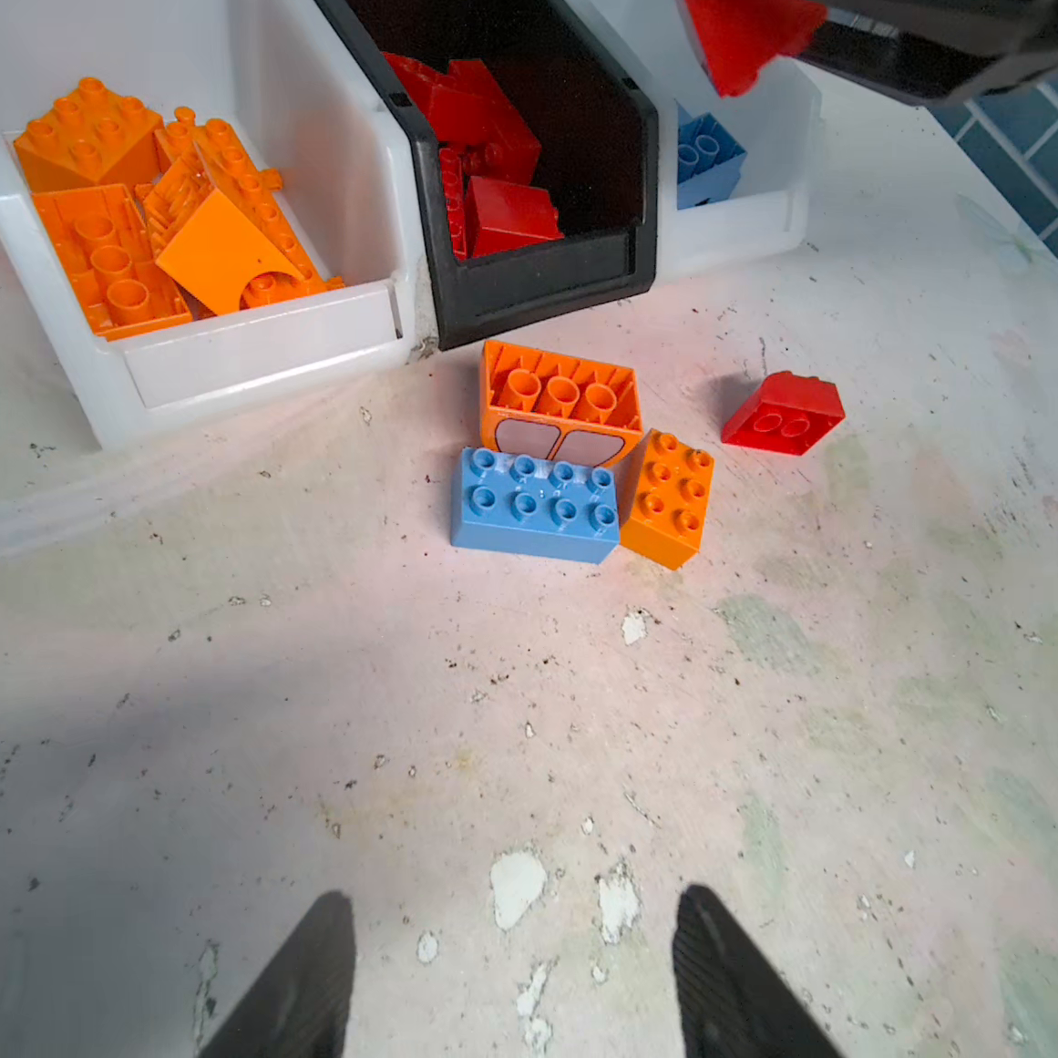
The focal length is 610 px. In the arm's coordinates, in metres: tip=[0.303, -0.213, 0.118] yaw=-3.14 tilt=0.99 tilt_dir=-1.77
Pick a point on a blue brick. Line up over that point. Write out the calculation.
Blue brick: pixel (529, 505)
Spot straight below the gripper: (406, 900)
Gap right in the image ≈ 0.033 m
Gap up in the image ≈ 0.124 m
Image right, in the arm's axes = (cos(yaw), sin(yaw)) = (cos(-3.14), sin(-3.14)) = (-1.000, -0.002)
Image up, in the arm's axes = (-sin(yaw), cos(yaw)) = (0.002, -1.000)
Move = gap right · image right + gap up · image up = 0.033 · (-1.000, -0.002) + 0.124 · (0.002, -1.000) = (-0.033, -0.124) m
New position = tip + move = (0.303, -0.213) + (-0.033, -0.124) = (0.270, -0.337) m
Length of the move = √((-0.033)² + (-0.124)²) = 0.128 m
Lined up to begin with (within 0.02 m)? 0.128 ≥ 0.02, so no
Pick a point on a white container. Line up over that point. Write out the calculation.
White container: pixel (214, 38)
Spot straight below the gripper: (406, 900)
Gap right in the image ≈ -0.116 m
Gap up in the image ≈ 0.311 m
Image right, in the arm's axes = (cos(yaw), sin(yaw)) = (cos(-3.14), sin(-3.14)) = (-1.000, -0.002)
Image up, in the arm's axes = (-sin(yaw), cos(yaw)) = (0.002, -1.000)
Move = gap right · image right + gap up · image up = -0.116 · (-1.000, -0.002) + 0.311 · (0.002, -1.000) = (0.117, -0.311) m
New position = tip + move = (0.303, -0.213) + (0.117, -0.311) = (0.420, -0.524) m
Length of the move = √(0.117² + (-0.311)²) = 0.332 m
Lined up to begin with (within 0.02 m)? 0.332 ≥ 0.02, so no
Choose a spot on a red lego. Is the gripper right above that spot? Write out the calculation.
Red lego: pixel (791, 414)
Spot straight below the gripper: (406, 900)
Gap right in the image ≈ 0.166 m
Gap up in the image ≈ 0.195 m
Image right, in the arm's axes = (cos(yaw), sin(yaw)) = (cos(-3.14), sin(-3.14)) = (-1.000, -0.002)
Image up, in the arm's axes = (-sin(yaw), cos(yaw)) = (0.002, -1.000)
Move = gap right · image right + gap up · image up = 0.166 · (-1.000, -0.002) + 0.195 · (0.002, -1.000) = (-0.166, -0.195) m
New position = tip + move = (0.303, -0.213) + (-0.166, -0.195) = (0.137, -0.408) m
Length of the move = √((-0.166)² + (-0.195)²) = 0.256 m
Lined up (within 0.02 m)? 0.256 ≥ 0.02, so no
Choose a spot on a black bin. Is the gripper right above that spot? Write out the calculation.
Black bin: pixel (426, 12)
Spot straight below the gripper: (406, 900)
Gap right in the image ≈ -0.028 m (measured in the arm's xy plane; from this camera angle, the point appears right of the landing spot)
Gap up in the image ≈ 0.367 m
Image right, in the arm's axes = (cos(yaw), sin(yaw)) = (cos(-3.14), sin(-3.14)) = (-1.000, -0.002)
Image up, in the arm's axes = (-sin(yaw), cos(yaw)) = (0.002, -1.000)
Move = gap right · image right + gap up · image up = -0.028 · (-1.000, -0.002) + 0.367 · (0.002, -1.000) = (0.029, -0.367) m
New position = tip + move = (0.303, -0.213) + (0.029, -0.367) = (0.332, -0.580) m
Length of the move = √(0.029² + (-0.367)²) = 0.368 m
Lined up (within 0.02 m)? 0.368 ≥ 0.02, so no
